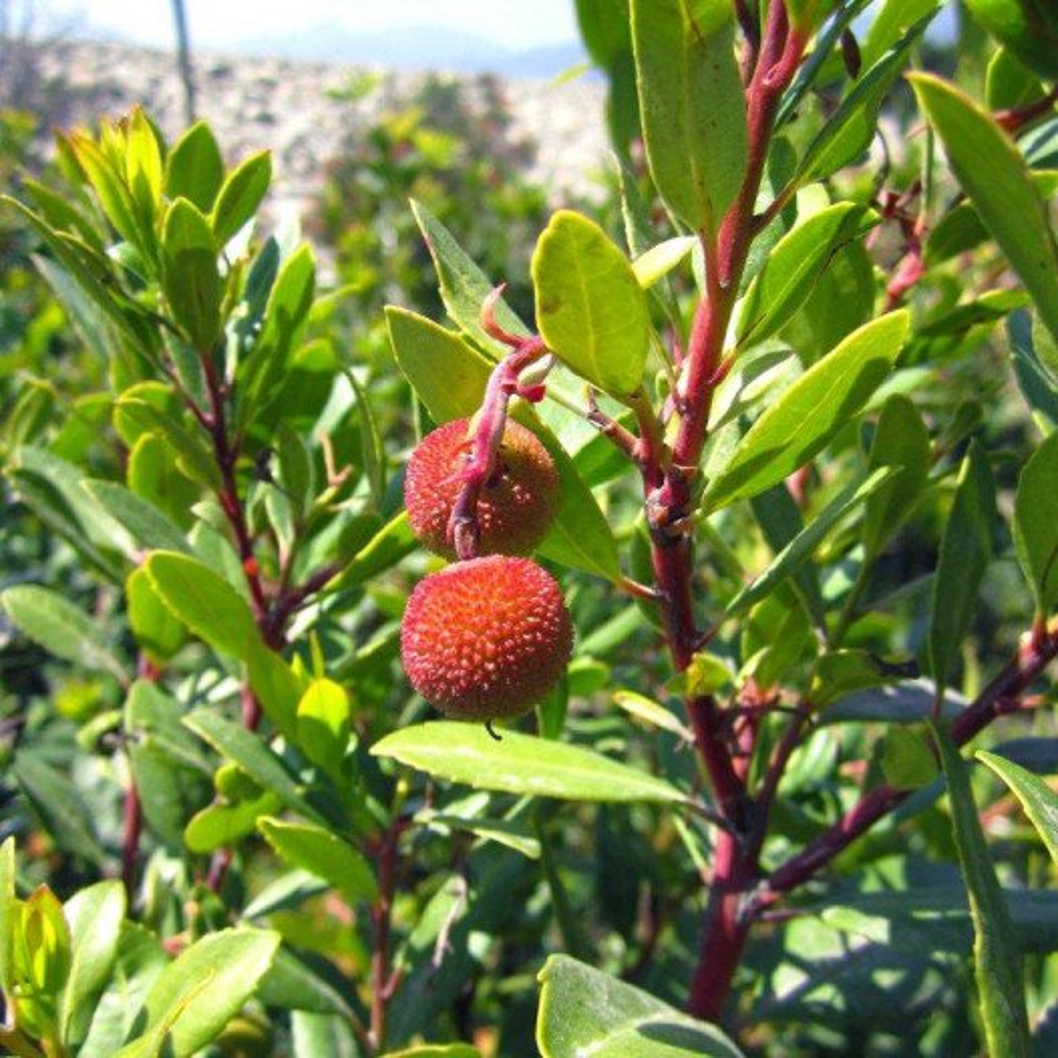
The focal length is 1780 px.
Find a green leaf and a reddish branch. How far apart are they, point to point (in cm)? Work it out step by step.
Green leaf: pixel (519, 765), depth ≈ 24.7 cm
Reddish branch: pixel (491, 429), depth ≈ 20.6 cm
Difference in the image plane ≈ 4.4 cm
Depth difference = 24.7 - 20.6 = 4.1 cm
Distance = sqrt(difference in the image plane^2 + depth difference^2) = sqrt(4.4^2 + 4.1^2) = 6.0 cm
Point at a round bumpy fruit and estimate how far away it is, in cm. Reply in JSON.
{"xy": [485, 638], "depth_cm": 22.1}
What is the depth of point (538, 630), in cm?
22.2
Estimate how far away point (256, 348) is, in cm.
28.8
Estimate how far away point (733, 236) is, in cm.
21.2
